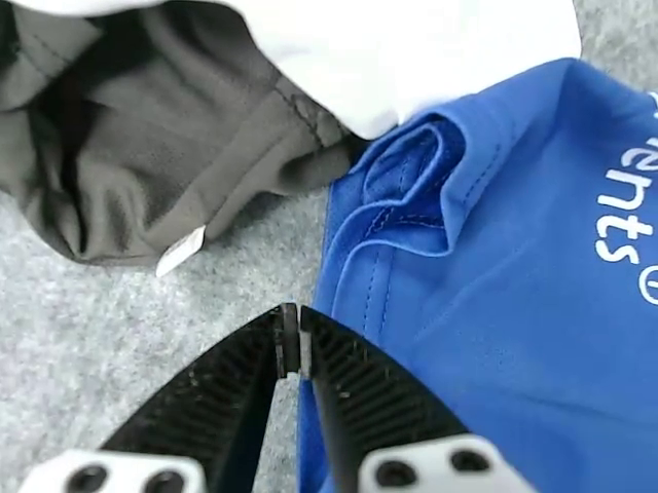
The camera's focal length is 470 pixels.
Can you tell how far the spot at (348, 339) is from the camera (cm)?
11.3
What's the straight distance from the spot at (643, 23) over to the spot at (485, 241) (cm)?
9.2
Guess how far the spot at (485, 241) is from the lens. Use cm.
14.6
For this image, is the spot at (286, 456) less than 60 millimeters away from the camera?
no
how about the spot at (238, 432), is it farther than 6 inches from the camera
no
